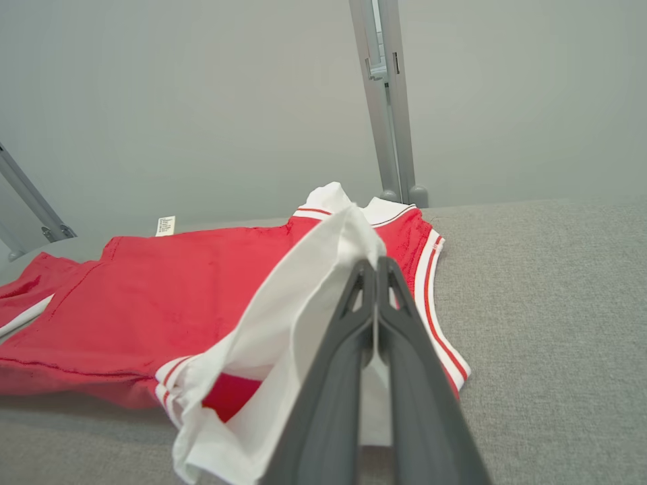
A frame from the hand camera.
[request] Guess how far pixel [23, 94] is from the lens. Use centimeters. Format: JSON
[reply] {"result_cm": 83.2}
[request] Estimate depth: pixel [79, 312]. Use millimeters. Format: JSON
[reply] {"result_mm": 375}
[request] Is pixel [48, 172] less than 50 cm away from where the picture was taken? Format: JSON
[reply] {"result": false}
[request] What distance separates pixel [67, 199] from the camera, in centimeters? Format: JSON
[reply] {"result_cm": 102.1}
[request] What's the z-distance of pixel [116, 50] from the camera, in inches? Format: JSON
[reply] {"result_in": 27.7}
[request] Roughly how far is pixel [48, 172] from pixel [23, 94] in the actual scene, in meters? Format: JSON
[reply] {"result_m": 0.218}
